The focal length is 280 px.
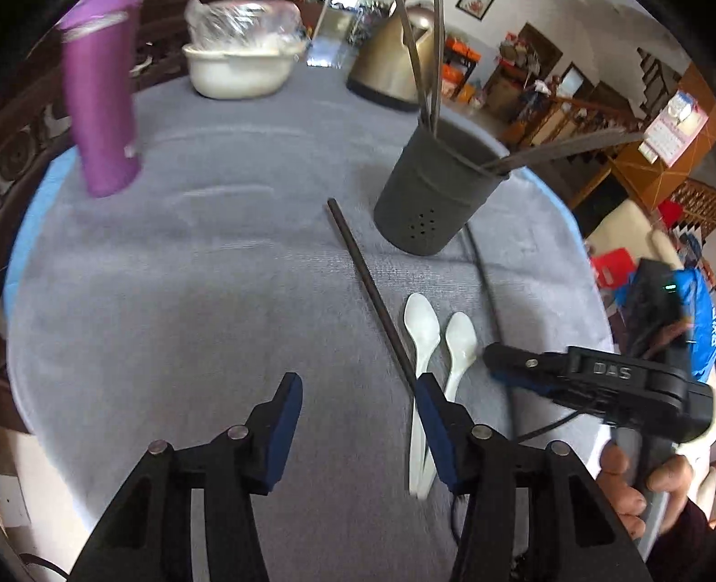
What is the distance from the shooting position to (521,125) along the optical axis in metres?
2.261

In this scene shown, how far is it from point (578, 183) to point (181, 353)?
3214mm

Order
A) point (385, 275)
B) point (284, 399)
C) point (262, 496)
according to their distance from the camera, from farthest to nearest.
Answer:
point (385, 275), point (262, 496), point (284, 399)

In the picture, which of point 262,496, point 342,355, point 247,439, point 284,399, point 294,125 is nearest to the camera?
point 247,439

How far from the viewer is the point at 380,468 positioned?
142 millimetres

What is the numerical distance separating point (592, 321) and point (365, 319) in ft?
1.230

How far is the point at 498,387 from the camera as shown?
0.659 ft

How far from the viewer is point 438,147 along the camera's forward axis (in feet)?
0.528

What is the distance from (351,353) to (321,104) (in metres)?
0.370

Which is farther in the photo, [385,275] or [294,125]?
[294,125]

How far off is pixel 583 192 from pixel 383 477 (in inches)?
96.16

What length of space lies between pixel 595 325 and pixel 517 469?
41.2cm

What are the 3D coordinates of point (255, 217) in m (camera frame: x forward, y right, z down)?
(0.204, -0.081, -0.059)

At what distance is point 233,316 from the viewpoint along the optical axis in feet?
0.528

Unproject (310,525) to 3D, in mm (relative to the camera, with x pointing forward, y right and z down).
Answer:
(113, -27, 129)

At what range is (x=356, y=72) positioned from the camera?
0.393m

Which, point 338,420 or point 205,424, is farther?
point 338,420

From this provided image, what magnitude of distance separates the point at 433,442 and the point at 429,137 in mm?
176

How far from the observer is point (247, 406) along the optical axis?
13.8cm

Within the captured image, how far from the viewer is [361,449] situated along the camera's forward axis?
146mm

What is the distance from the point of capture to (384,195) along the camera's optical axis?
23.1cm

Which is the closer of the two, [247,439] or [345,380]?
[247,439]

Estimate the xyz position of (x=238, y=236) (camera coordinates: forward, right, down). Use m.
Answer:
(0.191, -0.088, -0.041)
